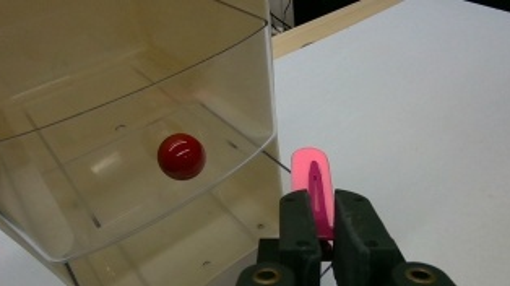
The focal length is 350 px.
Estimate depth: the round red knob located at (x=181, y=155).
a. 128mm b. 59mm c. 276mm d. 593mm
a
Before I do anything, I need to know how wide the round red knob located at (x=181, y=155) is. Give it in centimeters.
1.7cm
